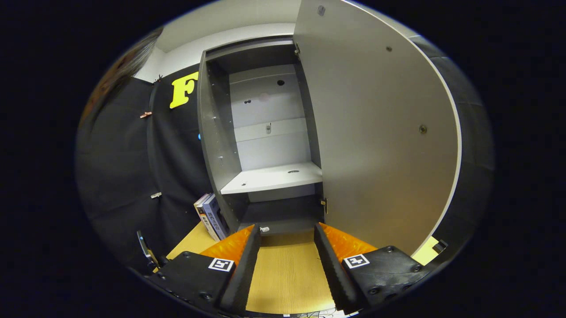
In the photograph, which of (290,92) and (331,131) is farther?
(290,92)

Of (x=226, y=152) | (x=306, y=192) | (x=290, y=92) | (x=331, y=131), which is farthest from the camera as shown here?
(x=306, y=192)

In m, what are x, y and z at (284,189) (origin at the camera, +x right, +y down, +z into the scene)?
(-0.001, 0.158, 0.705)

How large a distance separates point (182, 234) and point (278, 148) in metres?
1.07

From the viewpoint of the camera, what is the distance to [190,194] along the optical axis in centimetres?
77.9

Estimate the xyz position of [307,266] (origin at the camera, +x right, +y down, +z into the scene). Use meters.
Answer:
(0.079, 0.406, 0.359)

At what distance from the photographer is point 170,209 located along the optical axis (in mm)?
729

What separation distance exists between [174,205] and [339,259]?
1108 mm

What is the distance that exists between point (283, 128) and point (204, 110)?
0.35 m

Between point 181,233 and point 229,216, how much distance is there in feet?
2.66

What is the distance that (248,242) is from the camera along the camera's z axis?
0.10 metres

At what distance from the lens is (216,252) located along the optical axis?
0.08m

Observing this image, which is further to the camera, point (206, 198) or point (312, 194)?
point (312, 194)

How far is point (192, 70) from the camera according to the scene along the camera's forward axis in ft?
2.32

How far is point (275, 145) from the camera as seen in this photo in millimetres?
627

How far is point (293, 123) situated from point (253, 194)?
0.45 m

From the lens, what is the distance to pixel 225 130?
0.52 m

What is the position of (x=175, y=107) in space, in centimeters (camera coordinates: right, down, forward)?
(-79.3, -45.3, 73.0)

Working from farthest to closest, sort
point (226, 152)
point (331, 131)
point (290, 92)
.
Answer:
point (290, 92)
point (226, 152)
point (331, 131)

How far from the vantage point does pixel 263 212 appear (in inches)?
23.79

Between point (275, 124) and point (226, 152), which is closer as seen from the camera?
point (226, 152)

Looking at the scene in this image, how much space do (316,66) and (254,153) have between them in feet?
1.55

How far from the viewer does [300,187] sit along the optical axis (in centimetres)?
70.6
